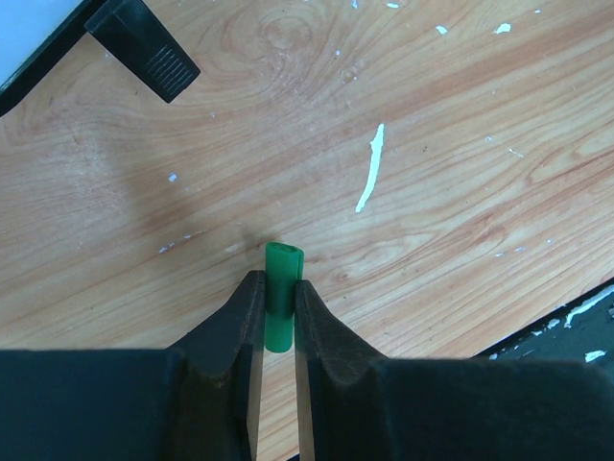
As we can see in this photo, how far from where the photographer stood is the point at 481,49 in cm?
15.9

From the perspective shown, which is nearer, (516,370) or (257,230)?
(516,370)

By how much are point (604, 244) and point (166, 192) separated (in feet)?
0.677

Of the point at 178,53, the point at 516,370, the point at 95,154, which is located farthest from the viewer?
the point at 95,154

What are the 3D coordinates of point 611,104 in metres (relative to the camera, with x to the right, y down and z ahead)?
(0.131, -0.054, 0.185)

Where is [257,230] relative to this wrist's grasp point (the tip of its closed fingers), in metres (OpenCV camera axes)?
(-0.008, -0.020, 0.003)

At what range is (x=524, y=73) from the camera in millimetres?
168

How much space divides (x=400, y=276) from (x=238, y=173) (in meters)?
0.082

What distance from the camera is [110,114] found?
12.6 cm

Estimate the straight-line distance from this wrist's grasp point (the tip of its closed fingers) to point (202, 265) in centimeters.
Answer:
2.9

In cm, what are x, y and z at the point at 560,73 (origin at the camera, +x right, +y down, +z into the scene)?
(10.2, -6.3, 17.3)

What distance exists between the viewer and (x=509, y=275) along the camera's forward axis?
0.645 feet

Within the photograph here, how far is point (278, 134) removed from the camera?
5.69 inches

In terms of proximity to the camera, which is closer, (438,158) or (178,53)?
(178,53)

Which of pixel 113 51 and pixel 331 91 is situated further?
pixel 331 91

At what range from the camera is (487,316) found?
20.0 cm

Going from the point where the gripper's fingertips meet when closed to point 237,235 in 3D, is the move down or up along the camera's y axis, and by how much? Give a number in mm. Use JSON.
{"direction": "up", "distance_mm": 18}

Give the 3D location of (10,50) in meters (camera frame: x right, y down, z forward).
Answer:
(-0.064, -0.039, 0.085)

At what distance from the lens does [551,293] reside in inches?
8.20

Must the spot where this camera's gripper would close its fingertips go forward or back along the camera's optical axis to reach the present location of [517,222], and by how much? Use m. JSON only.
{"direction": "forward", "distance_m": 0.040}

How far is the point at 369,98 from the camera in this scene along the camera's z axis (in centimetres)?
15.1

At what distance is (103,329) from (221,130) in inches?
3.27

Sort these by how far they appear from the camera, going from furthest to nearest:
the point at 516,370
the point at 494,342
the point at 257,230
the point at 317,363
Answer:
the point at 494,342, the point at 257,230, the point at 317,363, the point at 516,370

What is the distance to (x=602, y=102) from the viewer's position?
0.183 m

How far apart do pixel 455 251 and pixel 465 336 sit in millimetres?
46

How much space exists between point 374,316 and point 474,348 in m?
0.060

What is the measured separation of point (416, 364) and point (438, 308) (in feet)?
0.538
